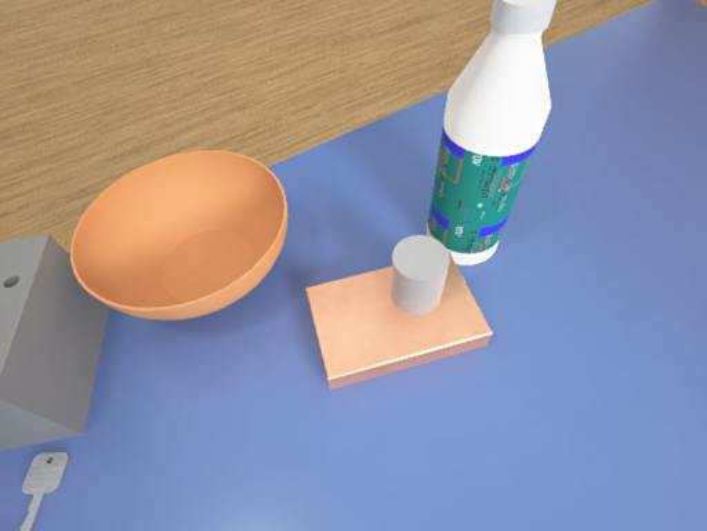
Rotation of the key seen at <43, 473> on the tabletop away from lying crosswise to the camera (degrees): 88 degrees
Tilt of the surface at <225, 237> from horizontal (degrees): 2 degrees
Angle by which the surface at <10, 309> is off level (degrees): 0 degrees
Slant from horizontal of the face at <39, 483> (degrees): 0 degrees
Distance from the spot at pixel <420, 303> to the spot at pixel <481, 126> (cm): 11.8 cm
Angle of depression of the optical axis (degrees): 54 degrees
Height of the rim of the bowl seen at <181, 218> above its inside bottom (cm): 5.7 cm
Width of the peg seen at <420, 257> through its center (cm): 3.7 cm
